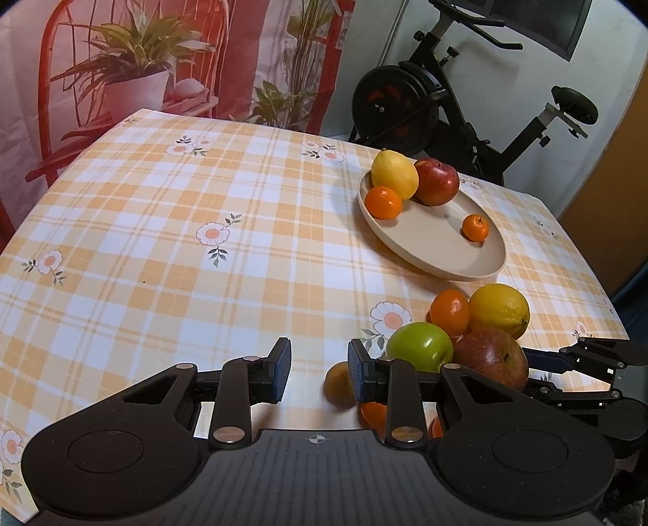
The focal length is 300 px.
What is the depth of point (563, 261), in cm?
39.5
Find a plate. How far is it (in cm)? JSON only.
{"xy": [426, 236], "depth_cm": 32.6}
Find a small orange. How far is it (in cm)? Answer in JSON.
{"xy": [383, 203], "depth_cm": 30.8}
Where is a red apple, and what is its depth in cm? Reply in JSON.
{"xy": [437, 178], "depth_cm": 33.2}
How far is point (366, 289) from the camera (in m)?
0.261
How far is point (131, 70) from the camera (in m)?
0.371
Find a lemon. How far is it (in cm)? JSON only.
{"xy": [498, 306], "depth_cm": 21.6}
